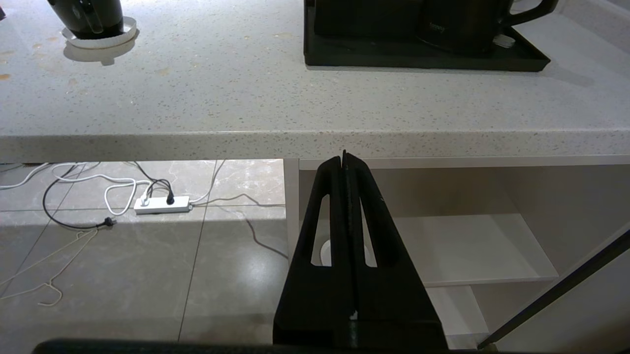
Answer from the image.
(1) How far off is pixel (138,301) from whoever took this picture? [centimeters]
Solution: 101.7 centimeters.
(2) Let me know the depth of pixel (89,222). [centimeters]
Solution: 120.7 centimeters.
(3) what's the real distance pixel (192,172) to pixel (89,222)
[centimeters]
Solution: 42.6 centimeters.
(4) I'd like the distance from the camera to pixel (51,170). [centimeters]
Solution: 138.1 centimeters.
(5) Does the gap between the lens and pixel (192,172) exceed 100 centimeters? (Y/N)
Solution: Y.
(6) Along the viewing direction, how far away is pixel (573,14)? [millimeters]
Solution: 605 millimeters.
